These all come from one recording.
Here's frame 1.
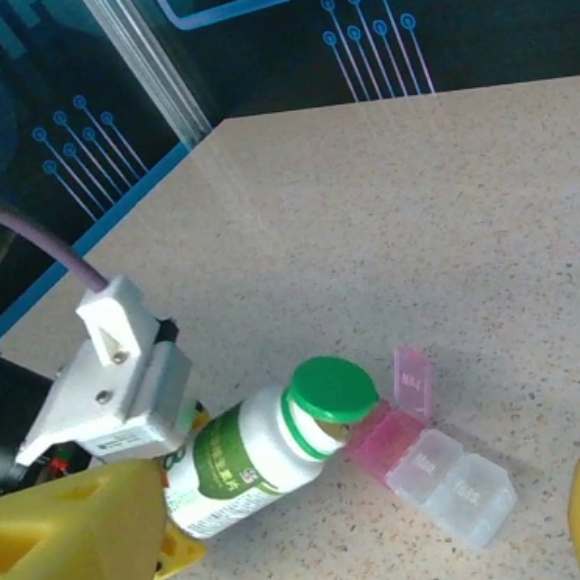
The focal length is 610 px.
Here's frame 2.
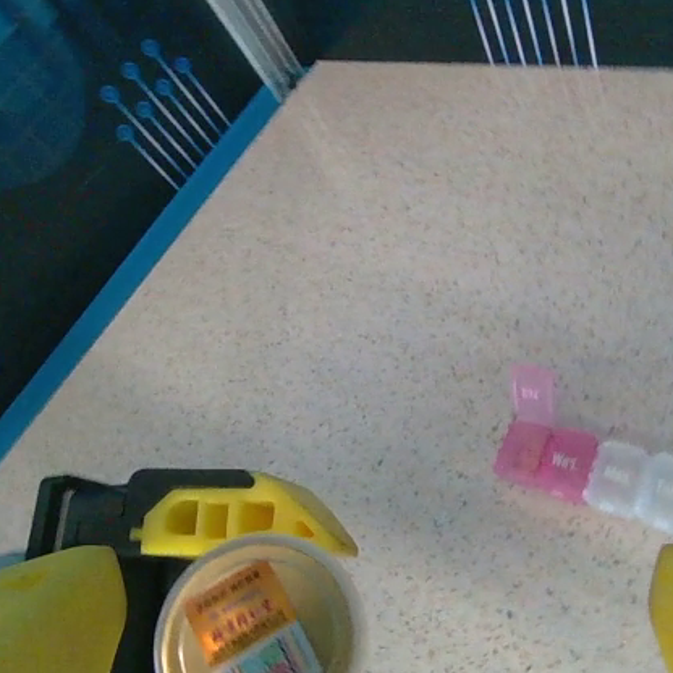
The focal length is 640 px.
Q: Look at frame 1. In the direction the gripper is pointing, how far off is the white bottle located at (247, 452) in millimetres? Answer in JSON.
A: {"answer_mm": 137}
